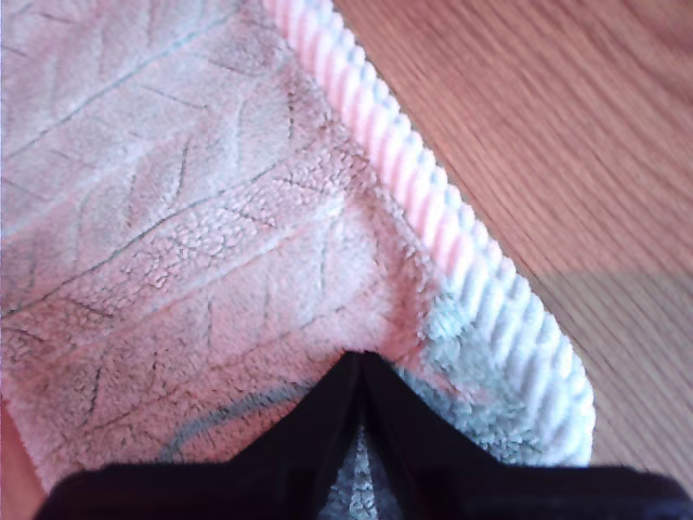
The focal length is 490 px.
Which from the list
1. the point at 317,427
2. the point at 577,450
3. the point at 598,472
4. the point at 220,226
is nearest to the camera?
the point at 598,472

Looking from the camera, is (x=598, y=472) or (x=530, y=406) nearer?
(x=598, y=472)

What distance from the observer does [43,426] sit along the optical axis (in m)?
0.138

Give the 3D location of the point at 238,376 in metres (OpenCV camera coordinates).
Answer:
(-0.031, 0.030, 0.131)

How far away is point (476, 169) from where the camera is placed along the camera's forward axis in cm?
12.9

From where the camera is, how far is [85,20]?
0.473 ft

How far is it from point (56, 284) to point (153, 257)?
30mm

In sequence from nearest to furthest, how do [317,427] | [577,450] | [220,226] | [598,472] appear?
[598,472] → [317,427] → [577,450] → [220,226]

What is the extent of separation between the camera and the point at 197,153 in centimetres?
13.8

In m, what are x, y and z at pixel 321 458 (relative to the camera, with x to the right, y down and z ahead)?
(-0.005, 0.032, 0.079)

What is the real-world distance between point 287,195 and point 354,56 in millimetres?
42

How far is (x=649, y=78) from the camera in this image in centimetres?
12.5

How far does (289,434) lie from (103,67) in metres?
0.120

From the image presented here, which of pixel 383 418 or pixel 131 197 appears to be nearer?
pixel 383 418

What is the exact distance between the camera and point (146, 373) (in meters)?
0.135

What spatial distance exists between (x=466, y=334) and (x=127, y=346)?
92 millimetres

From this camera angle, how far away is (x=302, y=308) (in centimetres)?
13.0

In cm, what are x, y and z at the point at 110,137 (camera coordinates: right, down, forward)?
(-7.0, -3.6, 14.3)

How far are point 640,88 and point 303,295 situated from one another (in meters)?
0.101

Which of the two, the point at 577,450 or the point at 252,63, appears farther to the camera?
the point at 252,63

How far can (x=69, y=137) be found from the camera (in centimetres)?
14.4

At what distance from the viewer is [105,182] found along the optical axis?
142 millimetres
